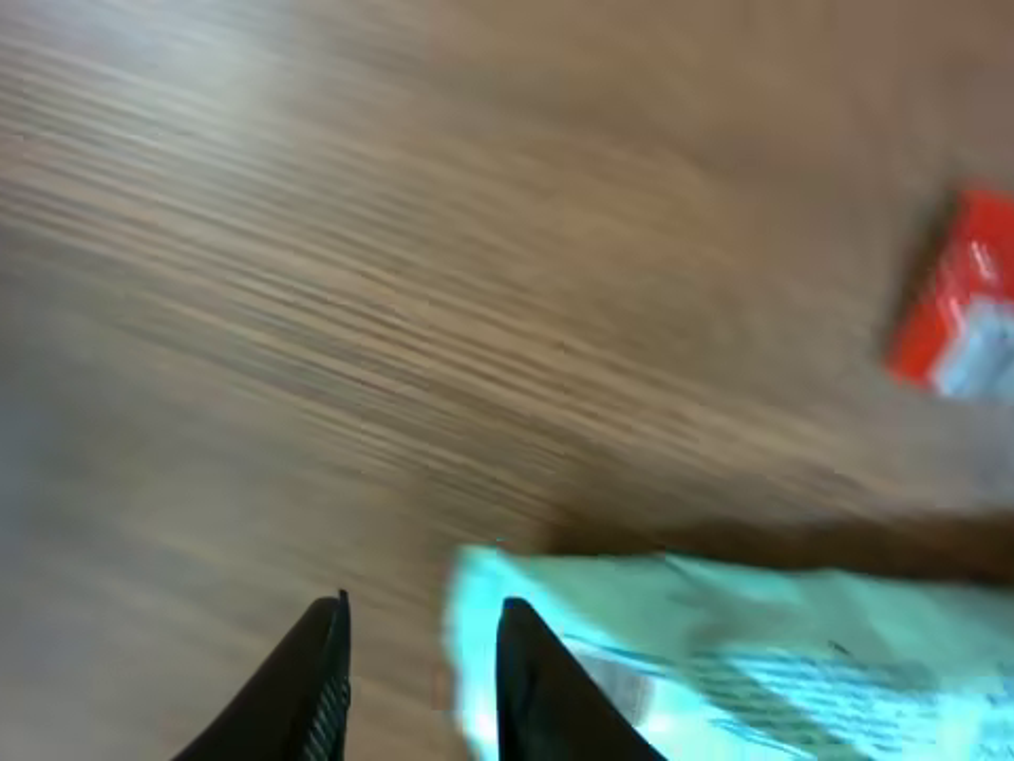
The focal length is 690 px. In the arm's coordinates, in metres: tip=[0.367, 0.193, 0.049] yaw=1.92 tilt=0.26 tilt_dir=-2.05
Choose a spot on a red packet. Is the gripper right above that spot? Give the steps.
Red packet: pixel (1004, 326)
Spot straight below the gripper: (473, 469)
Error right in the picture ≈ 0.097 m
Error up in the picture ≈ 0.037 m
Picture right, in the arm's axes = (cos(yaw), sin(yaw)) = (cos(1.92), sin(1.92)) = (-0.342, 0.940)
Picture up, in the arm's axes = (-sin(yaw), cos(yaw)) = (-0.940, -0.342)
Move = error right × picture right + error up × picture up = 0.097 × (-0.342, 0.940) + 0.037 × (-0.940, -0.342) = (-0.068, 0.079) m
Goal = tip + move = (0.367, 0.193) + (-0.068, 0.079) = (0.299, 0.272) m
Length of the move = √((-0.068)² + 0.079²) = 0.104 m
Lined up (within 0.02 m)? 0.104 ≥ 0.02, so no
